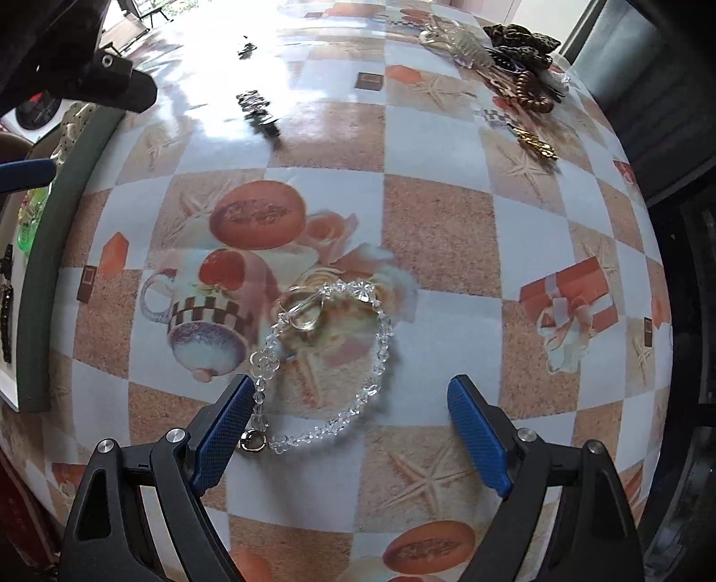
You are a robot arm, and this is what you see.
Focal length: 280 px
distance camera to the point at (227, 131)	14.3 centimeters
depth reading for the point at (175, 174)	13.7 centimeters
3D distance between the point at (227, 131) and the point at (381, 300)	14.9 centimeters
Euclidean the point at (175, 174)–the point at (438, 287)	17.4 centimeters
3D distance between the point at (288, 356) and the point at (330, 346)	1.9 centimeters
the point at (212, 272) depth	12.6 centimeters
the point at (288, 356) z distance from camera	12.1 centimeters
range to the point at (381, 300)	12.7 centimeters
